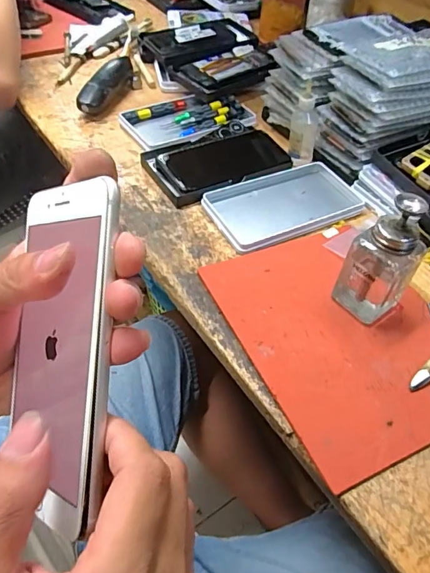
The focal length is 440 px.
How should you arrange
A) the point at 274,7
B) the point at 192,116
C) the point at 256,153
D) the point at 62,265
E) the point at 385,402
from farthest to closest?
1. the point at 274,7
2. the point at 256,153
3. the point at 192,116
4. the point at 385,402
5. the point at 62,265

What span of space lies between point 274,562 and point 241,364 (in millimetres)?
190

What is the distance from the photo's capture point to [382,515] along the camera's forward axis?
0.313 metres

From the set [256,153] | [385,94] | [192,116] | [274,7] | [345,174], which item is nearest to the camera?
[385,94]

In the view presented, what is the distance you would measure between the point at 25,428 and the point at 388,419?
29.9 centimetres

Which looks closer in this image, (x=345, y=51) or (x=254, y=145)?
(x=345, y=51)

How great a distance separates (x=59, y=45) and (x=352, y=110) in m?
0.537

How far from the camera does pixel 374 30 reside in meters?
0.606

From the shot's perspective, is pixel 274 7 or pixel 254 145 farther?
pixel 274 7

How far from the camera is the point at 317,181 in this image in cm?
58.6

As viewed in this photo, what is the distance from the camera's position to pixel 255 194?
1.865 feet

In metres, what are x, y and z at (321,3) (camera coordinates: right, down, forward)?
(0.178, -0.465, 0.766)

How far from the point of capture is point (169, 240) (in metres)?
0.501

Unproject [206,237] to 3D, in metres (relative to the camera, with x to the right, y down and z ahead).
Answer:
(-0.009, -0.054, 0.509)

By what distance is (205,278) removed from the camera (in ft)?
1.525

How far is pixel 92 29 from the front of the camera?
81.9cm

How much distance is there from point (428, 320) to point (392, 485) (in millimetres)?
173

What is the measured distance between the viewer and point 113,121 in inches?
25.71

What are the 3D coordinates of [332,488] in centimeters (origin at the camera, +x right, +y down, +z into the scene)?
(8.9, 15.4, 31.9)

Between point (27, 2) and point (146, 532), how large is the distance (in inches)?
39.18

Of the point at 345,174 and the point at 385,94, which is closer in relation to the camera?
the point at 385,94

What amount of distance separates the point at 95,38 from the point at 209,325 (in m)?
0.623

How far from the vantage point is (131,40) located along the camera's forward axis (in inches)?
32.60
